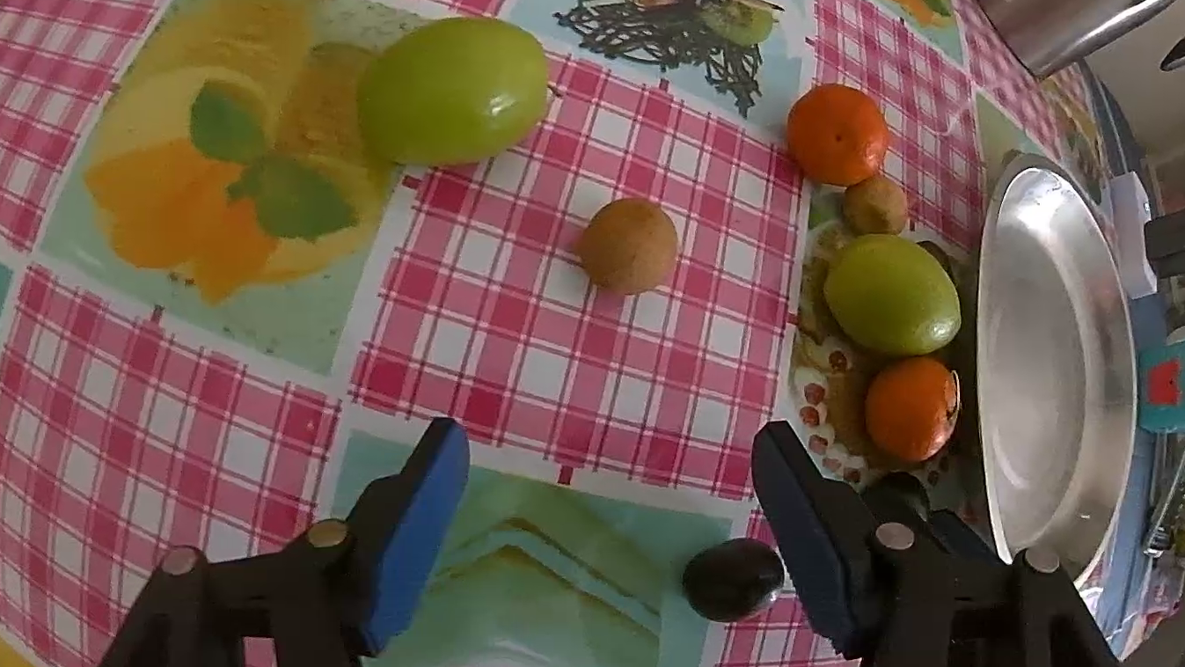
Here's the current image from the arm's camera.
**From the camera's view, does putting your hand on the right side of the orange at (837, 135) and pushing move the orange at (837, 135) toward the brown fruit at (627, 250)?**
Yes.

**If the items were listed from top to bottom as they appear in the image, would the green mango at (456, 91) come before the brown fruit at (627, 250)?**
Yes.

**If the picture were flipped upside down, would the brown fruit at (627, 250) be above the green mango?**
Yes.

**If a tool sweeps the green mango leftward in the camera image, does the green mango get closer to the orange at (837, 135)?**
No.

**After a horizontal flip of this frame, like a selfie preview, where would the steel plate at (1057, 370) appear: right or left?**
Left.

